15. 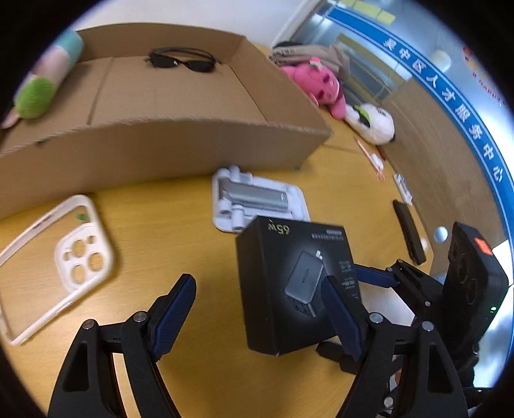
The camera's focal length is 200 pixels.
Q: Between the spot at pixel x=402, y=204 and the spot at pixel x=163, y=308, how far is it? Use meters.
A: 0.549 meters.
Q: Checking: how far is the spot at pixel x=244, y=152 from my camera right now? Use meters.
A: 0.170 meters.
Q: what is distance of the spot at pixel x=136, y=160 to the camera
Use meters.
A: 0.117 meters.
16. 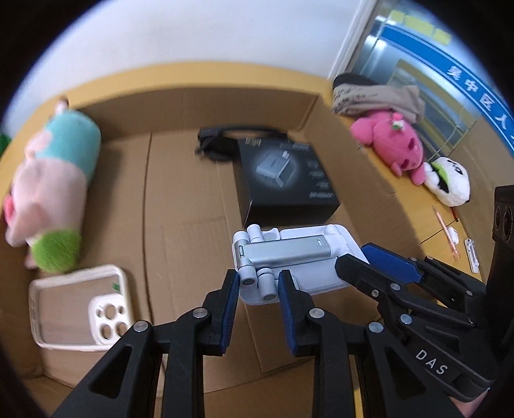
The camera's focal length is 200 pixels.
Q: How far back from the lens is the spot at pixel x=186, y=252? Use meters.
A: 0.184 meters.
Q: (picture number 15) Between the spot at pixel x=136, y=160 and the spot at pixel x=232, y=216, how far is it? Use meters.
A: 0.092 meters.
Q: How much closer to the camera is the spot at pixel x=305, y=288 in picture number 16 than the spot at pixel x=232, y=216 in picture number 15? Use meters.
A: 0.041 meters.
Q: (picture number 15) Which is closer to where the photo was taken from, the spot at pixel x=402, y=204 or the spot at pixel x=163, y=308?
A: The spot at pixel x=163, y=308.
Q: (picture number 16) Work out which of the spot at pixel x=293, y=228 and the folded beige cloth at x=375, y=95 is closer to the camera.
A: The spot at pixel x=293, y=228.
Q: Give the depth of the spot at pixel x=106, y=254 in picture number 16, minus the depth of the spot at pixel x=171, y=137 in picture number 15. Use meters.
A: 0.046 meters.
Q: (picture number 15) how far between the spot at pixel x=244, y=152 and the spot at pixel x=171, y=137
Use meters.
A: 0.074 meters.
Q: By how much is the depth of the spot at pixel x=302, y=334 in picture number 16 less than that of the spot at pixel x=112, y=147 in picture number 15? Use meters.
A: 0.023 meters.
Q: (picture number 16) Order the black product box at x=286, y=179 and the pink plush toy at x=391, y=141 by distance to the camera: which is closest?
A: The black product box.
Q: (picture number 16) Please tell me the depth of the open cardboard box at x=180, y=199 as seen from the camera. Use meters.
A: 0.211 meters.
